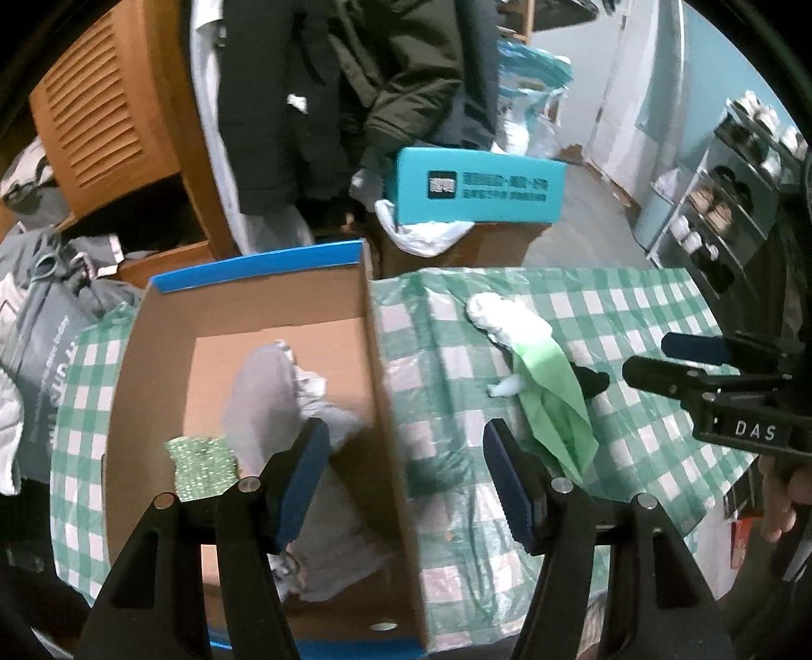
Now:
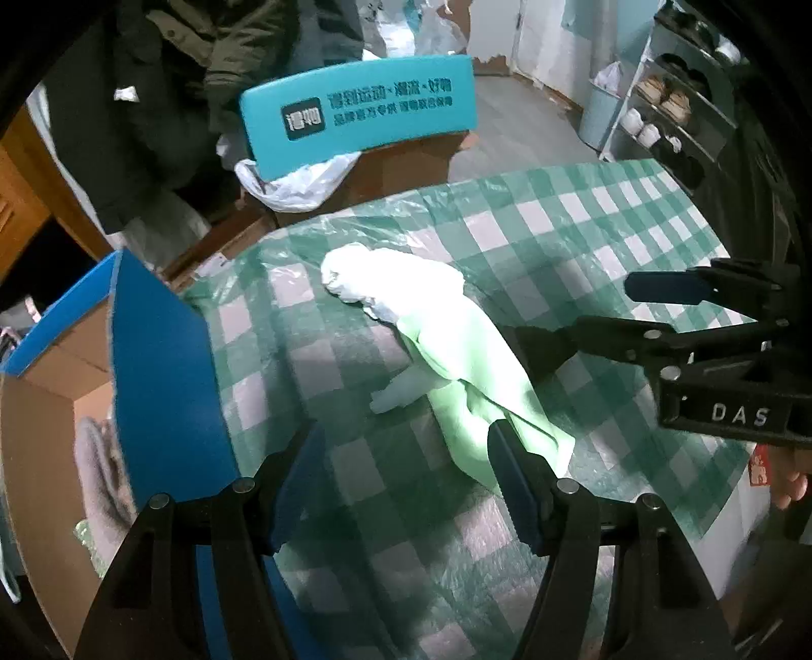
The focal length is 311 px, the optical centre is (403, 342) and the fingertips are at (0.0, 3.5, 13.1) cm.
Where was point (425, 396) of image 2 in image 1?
[517, 395]
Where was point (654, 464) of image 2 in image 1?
[648, 477]
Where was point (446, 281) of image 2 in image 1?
[543, 329]
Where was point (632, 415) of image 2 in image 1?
[636, 440]
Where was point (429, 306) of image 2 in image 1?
[532, 341]
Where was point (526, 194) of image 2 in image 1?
[589, 285]
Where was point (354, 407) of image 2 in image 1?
[478, 391]
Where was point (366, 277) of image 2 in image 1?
[499, 315]
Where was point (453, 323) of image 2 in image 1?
[545, 354]
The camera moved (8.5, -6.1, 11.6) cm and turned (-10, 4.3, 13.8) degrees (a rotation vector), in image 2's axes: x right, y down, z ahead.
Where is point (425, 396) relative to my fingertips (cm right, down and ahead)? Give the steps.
Match in image 1: (517, 395)
Lens distortion: small
With the camera's turn undone = (517, 395) rotated by (10, -4.3, -13.8) degrees = (493, 315)
Parallax in y = 315 - 396 = -81 px
Pixels from centre = 315 - 342 = -27 px
Depth = (focal length · move down - pixels from centre · move ahead) / parallax = (311 · (-6.1) - (-27) · 11.6) / (-81) = (-1897.1 - (-313.2)) / (-81) = -1583.9 / (-81) = 19.6 cm
Right of the camera = (x - centre x) · depth / focal length = (425 - 403) · 19.6 / 311 = 1.4 cm
Down from the camera = (y - centre y) · depth / focal length = (396 - 342) · 19.6 / 311 = 3.4 cm
Offset = (right, down, depth) - fingertips = (1.4, 3.4, 19.6) - (0.0, 3.5, 13.1) = (1.4, -0.1, 6.5) cm
Is that point where the fingertips would close? no
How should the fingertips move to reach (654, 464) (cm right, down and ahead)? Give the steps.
Match in image 1: (648, 477)
Lens distortion: too large to triangulate
Estimated depth ≈ 18.0 cm
Right of the camera ≈ 20.7 cm
Down from the camera ≈ 10.1 cm
Offset = (right, down, depth) - fingertips = (20.7, 10.1, 18.0) - (0.0, 3.5, 13.1) = (20.7, 6.6, 4.9) cm
Is that point where the fingertips would close? no
